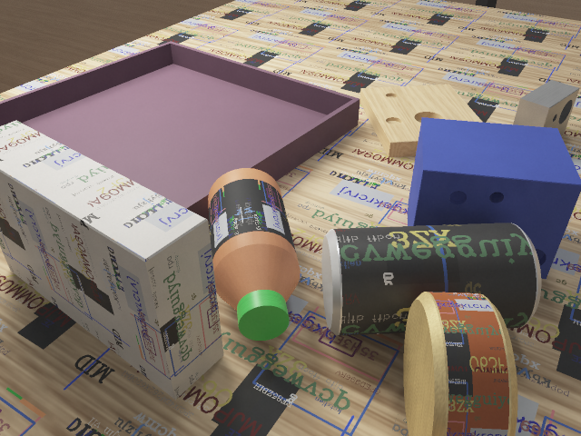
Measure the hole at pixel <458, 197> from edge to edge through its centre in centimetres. about 1.1 cm
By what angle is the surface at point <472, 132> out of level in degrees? about 0°
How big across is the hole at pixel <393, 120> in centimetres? about 1.6 cm
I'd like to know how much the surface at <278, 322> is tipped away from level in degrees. about 90°
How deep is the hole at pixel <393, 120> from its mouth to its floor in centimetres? about 0.4 cm
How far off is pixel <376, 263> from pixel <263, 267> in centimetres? about 6.7 cm
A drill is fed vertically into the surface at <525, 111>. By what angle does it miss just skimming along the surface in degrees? about 0°
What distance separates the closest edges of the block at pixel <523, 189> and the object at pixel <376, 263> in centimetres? about 0.6 cm
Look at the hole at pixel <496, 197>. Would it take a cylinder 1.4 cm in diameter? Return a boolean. false
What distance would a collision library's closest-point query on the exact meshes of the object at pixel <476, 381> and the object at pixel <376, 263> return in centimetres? about 0.6 cm
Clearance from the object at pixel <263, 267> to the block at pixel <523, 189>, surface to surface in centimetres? about 8.6 cm
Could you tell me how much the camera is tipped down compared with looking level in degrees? about 37°
